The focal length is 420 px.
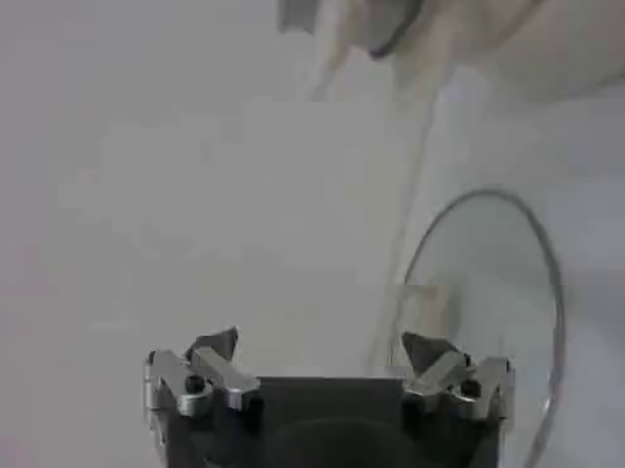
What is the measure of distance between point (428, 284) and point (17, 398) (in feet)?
1.919

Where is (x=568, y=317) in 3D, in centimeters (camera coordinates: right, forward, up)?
(17.1, 28.4, -5.6)

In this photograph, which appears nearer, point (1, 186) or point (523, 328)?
point (523, 328)

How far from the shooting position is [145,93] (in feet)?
1.793

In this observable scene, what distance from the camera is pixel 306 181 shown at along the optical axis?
1.921ft

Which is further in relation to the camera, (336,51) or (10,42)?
(10,42)

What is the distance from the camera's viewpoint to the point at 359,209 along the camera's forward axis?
23.59 inches

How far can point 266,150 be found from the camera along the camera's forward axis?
0.574 metres

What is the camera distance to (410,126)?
23.34 inches

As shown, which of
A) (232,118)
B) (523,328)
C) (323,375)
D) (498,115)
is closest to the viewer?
(523,328)

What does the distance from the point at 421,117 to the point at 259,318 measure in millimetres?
366

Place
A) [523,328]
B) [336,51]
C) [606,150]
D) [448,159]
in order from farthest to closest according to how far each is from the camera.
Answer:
[448,159] → [523,328] → [606,150] → [336,51]

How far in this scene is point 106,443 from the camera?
0.596 metres

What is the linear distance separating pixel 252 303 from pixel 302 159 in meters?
0.215

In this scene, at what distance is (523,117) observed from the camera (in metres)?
0.374

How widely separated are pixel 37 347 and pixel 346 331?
43.8cm

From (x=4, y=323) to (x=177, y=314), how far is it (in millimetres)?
237

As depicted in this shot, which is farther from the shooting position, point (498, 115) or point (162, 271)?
point (162, 271)

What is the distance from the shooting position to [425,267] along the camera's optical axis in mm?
512

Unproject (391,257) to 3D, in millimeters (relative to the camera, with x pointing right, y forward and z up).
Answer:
(114, 613, -34)

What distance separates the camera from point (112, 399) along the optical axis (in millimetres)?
590

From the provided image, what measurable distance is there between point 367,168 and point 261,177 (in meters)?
0.148

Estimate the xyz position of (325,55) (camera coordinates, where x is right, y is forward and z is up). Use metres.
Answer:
(0.006, 0.212, 0.090)
